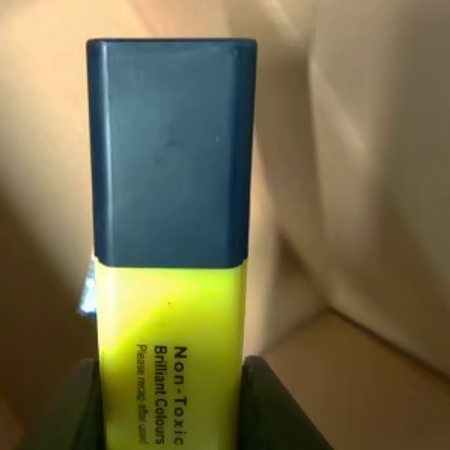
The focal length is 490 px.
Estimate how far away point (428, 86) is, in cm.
10.4
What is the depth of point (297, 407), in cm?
7.2
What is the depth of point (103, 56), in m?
0.06
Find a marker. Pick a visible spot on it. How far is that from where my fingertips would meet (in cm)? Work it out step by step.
Where the fingertips would meet: pixel (166, 398), depth ≈ 9.5 cm
Marker: pixel (173, 85), depth ≈ 6.4 cm
Ahead = object depth - fingertip depth = 6.4 - 9.5 = -3.1 cm
Right of the fingertips ≈ 0.1 cm
Down from the fingertips ≈ -5.2 cm
Total distance = sqrt(ahead^2 + right^2 + down^2) = sqrt((-3.1)^2 + 0.1^2 + (-5.2)^2) = 6.1 cm
